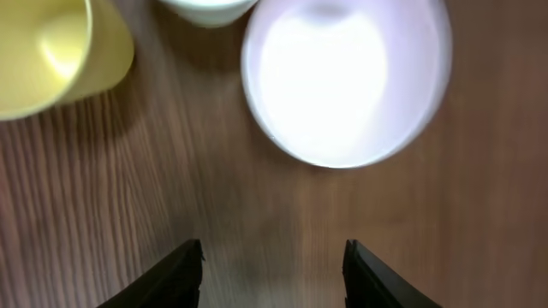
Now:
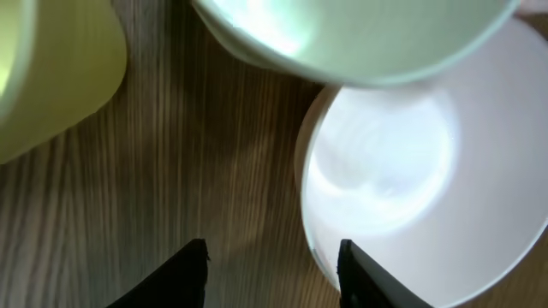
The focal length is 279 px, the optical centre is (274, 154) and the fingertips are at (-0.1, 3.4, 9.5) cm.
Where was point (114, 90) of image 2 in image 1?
[129, 64]
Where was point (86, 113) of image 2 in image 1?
[118, 80]
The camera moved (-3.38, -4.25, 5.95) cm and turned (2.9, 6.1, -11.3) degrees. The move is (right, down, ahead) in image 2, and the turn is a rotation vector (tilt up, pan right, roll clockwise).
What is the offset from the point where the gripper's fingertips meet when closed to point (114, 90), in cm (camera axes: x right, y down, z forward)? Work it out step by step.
In image 1: (129, 64)
Lens distortion: small
Corrected for the turn = (129, 64) rotated by (-2.9, -6.1, 11.3) degrees = (113, 44)
Parallax in y = 44 − 90 = -46 px
Pixels from centre = 44 − 154 = -110 px
Depth = (focal length × move down − pixels from centre × move ahead) / parallax = (279 × (-4.25) − (-110) × 5.95) / (-46) = (-1185.75 − (-654.5)) / (-46) = -531.25 / (-46) = 11.5 cm
Right of the camera = (x − centre x) × depth / focal length = (114 − 274) × 11.5 / 279 = -6.6 cm
Down from the camera = (y − centre y) × depth / focal length = (90 − 154) × 11.5 / 279 = -2.6 cm
From the fingertips = (right, down, depth) − fingertips = (-6.6, -2.6, 11.5) − (-0.1, 3.4, 9.5) = (-6.5, -6.0, 2.0) cm
Between the fingers? no
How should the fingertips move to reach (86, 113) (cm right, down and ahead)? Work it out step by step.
In image 1: (118, 80)
Lens distortion: small
Corrected for the turn = (118, 80) rotated by (-2.9, -6.1, 11.3) degrees = (97, 57)
Parallax in y = 57 − 113 = -56 px
Pixels from centre = 57 − 154 = -97 px
Depth = (focal length × move down − pixels from centre × move ahead) / parallax = (279 × (-4.25) − (-97) × 5.95) / (-56) = (-1185.75 − (-577.15)) / (-56) = -608.6 / (-56) = 10.9 cm
Right of the camera = (x − centre x) × depth / focal length = (86 − 274) × 10.9 / 279 = -7.3 cm
Down from the camera = (y − centre y) × depth / focal length = (113 − 154) × 10.9 / 279 = -1.6 cm
From the fingertips = (right, down, depth) − fingertips = (-7.3, -1.6, 10.9) − (-0.1, 3.4, 9.5) = (-7.2, -5.0, 1.4) cm
Between the fingers? no
